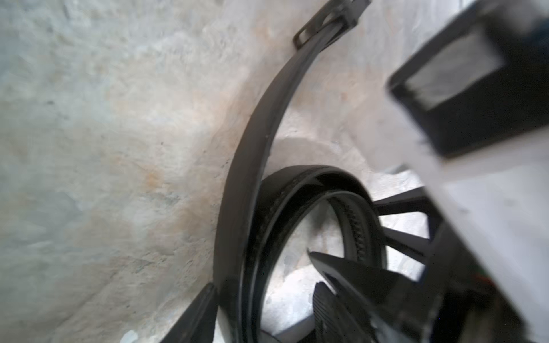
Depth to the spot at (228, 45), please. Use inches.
4.1 in
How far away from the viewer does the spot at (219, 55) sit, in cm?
10.2 cm
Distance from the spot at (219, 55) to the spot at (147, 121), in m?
0.049 m
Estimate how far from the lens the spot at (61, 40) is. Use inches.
2.8 in
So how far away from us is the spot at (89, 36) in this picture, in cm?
7.6 cm
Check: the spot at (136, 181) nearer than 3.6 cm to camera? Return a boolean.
false
